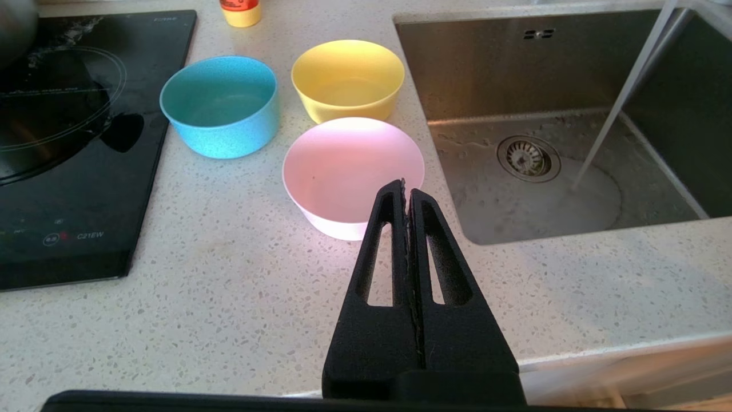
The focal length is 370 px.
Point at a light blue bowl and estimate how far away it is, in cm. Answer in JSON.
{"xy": [219, 100], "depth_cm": 42.2}
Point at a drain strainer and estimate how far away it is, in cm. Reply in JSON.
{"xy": [527, 155], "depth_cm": 72.0}
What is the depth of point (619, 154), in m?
0.715
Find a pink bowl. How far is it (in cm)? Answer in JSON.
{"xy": [354, 153], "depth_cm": 37.1}
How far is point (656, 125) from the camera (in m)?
0.697
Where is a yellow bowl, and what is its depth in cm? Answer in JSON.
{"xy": [349, 70], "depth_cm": 45.2}
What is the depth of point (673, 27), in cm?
63.5
